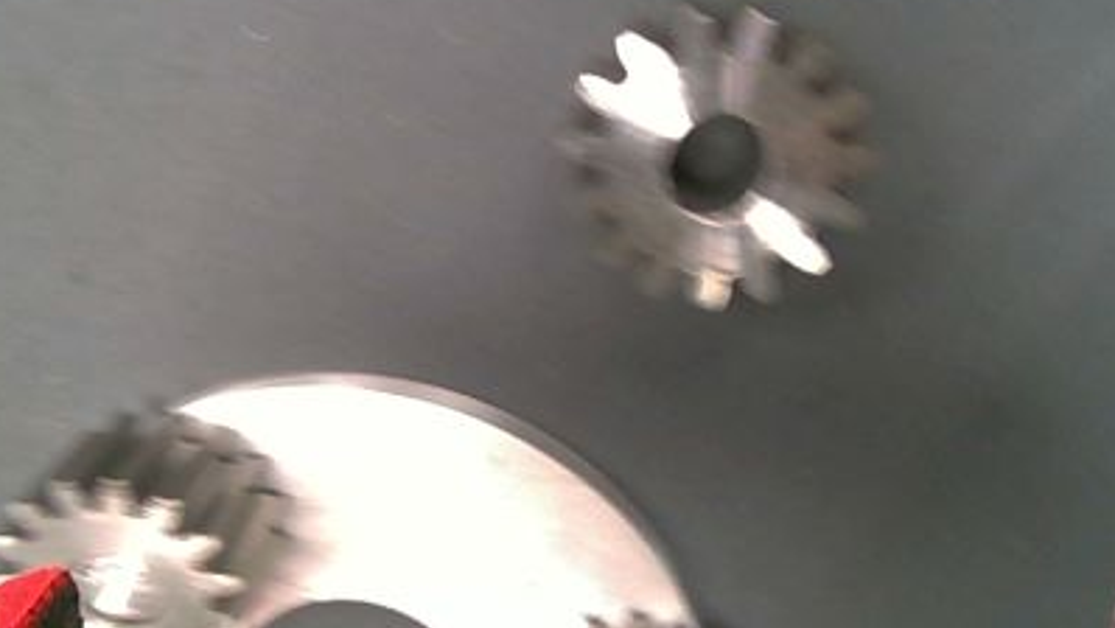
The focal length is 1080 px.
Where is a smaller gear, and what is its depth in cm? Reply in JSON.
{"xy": [158, 506], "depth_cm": 17.3}
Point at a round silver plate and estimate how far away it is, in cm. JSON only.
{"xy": [438, 511], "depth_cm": 18.8}
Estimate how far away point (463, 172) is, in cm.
17.6
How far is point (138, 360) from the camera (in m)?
0.193
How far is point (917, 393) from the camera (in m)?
0.183
